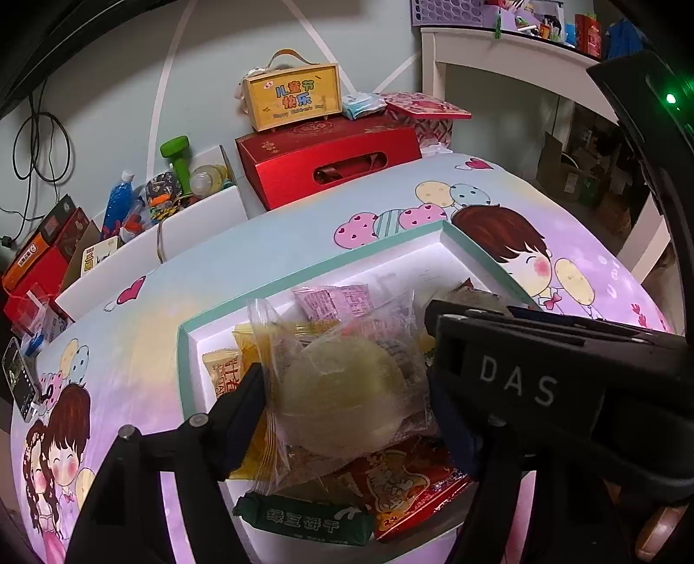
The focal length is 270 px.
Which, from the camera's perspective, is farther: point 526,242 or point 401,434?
point 526,242

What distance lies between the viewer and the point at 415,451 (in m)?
0.132

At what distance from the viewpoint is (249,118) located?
49.2 centimetres

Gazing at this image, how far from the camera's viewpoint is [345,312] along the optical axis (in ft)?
0.621

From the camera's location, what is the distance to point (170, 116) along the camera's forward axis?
406mm

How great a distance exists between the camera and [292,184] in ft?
1.344

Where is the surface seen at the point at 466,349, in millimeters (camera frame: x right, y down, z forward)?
(30, 12, 61)

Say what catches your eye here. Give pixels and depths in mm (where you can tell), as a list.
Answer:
- green packet [304, 519]: 104 mm
- yellow carry box [291, 98]: 442 mm
- green dumbbell [182, 173]: 482 mm
- white shelf [521, 48]
- pink packet [334, 302]: 197 mm
- red gift box [330, 165]: 426 mm

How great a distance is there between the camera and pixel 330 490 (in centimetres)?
11.9

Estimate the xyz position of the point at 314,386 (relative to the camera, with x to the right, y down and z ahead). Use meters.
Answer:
(-0.012, 0.033, 0.095)

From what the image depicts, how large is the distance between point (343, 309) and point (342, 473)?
0.366 ft

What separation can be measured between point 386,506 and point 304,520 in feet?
0.146

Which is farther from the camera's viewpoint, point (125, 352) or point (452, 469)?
point (125, 352)

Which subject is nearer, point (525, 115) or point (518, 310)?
point (518, 310)

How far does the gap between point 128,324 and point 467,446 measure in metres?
0.359

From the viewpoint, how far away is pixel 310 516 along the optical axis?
0.105 m

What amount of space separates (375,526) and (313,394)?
3.80 inches

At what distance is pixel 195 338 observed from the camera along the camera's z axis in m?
0.224
